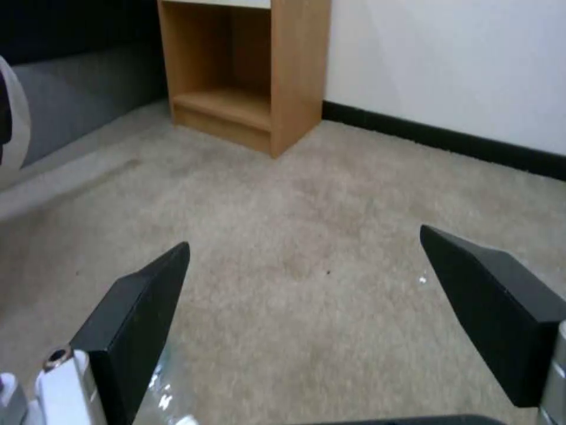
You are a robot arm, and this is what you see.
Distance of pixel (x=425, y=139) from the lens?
87.5 cm
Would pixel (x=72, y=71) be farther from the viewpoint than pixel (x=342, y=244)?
Yes
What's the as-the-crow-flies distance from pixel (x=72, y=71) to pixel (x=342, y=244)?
79.2 cm
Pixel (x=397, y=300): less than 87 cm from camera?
Yes
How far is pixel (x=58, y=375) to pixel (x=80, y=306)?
43.5 cm
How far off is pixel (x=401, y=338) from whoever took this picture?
39.7 cm
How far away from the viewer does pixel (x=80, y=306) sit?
42.0 cm
